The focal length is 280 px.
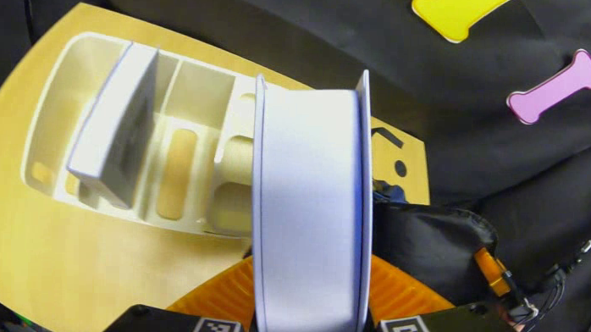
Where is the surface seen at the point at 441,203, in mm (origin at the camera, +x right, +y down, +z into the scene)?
(504, 160, 833)

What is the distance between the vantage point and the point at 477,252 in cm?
36.5

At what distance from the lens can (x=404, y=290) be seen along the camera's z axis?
98mm

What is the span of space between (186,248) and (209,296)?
361mm

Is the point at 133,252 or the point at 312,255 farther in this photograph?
the point at 133,252

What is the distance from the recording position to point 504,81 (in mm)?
454

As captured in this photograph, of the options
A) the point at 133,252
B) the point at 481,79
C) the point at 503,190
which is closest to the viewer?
the point at 133,252

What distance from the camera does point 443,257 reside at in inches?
15.11

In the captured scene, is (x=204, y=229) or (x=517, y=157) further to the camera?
(x=517, y=157)

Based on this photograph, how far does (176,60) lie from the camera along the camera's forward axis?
0.987ft

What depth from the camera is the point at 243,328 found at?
74 millimetres

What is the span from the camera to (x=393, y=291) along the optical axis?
0.323 ft

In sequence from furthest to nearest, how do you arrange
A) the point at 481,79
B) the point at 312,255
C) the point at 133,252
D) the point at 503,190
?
the point at 503,190
the point at 481,79
the point at 133,252
the point at 312,255

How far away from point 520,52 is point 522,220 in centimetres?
68.8

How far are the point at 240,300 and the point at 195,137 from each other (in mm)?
402

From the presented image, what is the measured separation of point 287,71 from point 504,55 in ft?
1.71

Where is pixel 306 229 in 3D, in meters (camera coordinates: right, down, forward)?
(0.004, 0.026, 0.096)

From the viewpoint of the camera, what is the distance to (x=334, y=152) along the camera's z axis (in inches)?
3.90

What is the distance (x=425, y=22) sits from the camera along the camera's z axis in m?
0.42

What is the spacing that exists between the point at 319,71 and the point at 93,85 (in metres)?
0.50

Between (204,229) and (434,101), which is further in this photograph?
(434,101)

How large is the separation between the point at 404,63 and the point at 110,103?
577mm

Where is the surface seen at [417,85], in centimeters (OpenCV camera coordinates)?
(29.6, -21.5, 57.5)
